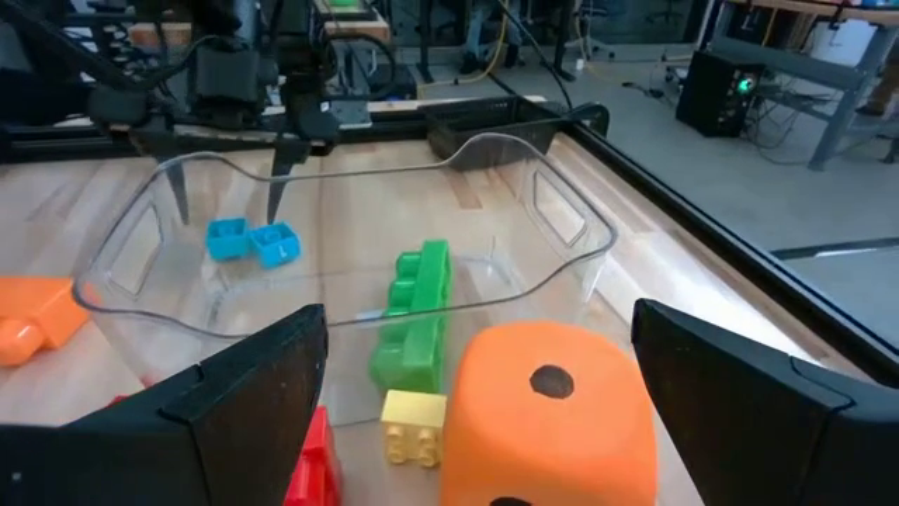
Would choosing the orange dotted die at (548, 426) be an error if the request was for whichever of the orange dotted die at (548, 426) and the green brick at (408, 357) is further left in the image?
Yes.
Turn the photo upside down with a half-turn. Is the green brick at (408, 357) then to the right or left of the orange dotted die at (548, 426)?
Right.
